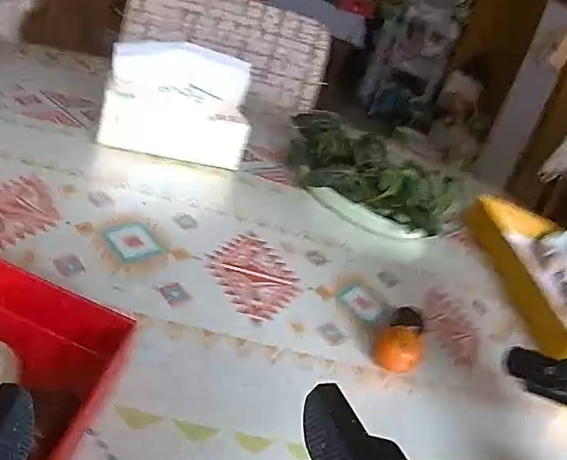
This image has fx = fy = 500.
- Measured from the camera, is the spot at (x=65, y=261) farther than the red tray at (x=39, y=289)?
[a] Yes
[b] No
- a
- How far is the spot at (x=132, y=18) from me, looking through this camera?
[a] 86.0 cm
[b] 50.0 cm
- a
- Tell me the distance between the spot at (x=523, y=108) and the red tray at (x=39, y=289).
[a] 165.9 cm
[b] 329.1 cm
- b
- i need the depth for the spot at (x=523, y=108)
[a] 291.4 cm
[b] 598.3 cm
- a
